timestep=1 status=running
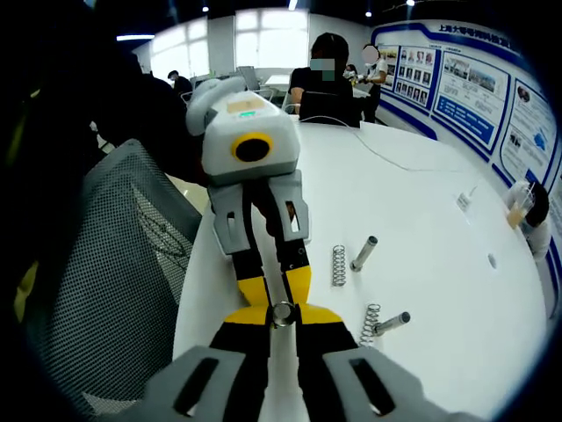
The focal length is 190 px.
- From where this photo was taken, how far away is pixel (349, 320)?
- Approximately 17.2 cm
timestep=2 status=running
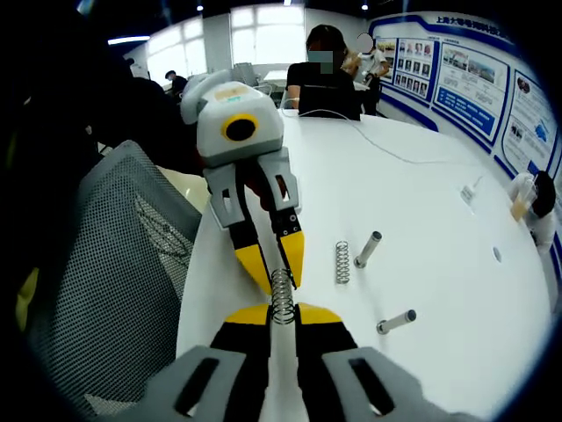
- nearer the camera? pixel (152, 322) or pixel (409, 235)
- Pixel (152, 322)
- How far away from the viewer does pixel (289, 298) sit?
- Approximately 12.8 cm
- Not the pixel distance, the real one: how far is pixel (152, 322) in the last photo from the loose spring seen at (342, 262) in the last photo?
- Approximately 24.7 cm
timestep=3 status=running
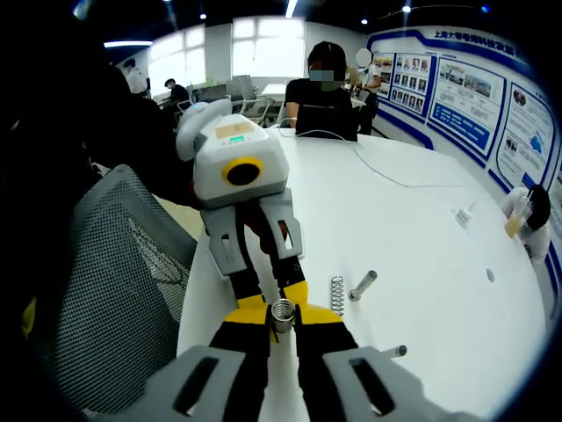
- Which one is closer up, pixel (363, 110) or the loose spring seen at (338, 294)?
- The loose spring seen at (338, 294)
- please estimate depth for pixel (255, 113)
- Approximately 196.5 cm
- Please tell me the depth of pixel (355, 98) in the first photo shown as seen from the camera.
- Approximately 50.6 cm
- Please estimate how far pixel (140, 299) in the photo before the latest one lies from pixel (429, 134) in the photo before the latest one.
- Approximately 107.8 cm
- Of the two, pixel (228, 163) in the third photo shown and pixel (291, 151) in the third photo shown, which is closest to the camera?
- Pixel (228, 163) in the third photo shown
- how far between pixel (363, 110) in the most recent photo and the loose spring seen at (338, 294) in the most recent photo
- Approximately 230.2 cm
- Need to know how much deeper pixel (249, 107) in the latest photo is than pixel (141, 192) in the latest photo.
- Approximately 192.1 cm
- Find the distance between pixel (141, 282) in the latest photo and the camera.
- Approximately 16.6 cm
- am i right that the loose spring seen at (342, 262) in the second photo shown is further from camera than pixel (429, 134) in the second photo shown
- No
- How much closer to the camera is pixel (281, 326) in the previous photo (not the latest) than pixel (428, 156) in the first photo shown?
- 33.5 cm
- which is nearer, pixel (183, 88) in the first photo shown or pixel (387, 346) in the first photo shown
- Pixel (387, 346) in the first photo shown
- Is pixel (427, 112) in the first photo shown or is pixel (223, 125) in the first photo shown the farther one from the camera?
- Pixel (427, 112) in the first photo shown
